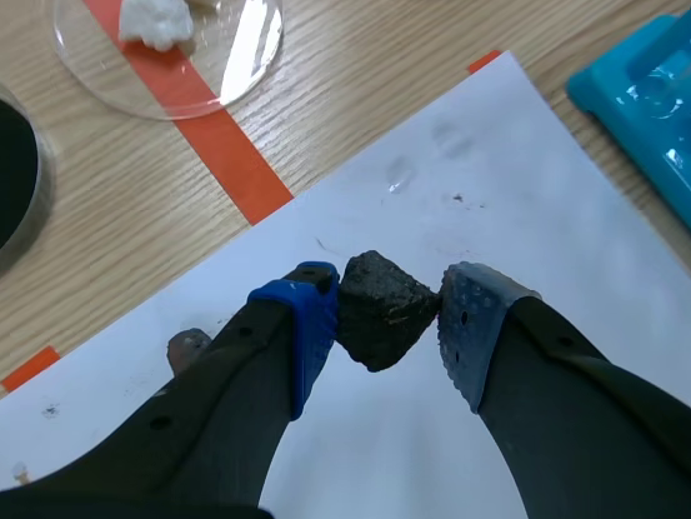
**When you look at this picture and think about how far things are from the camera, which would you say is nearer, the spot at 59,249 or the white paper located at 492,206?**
The spot at 59,249

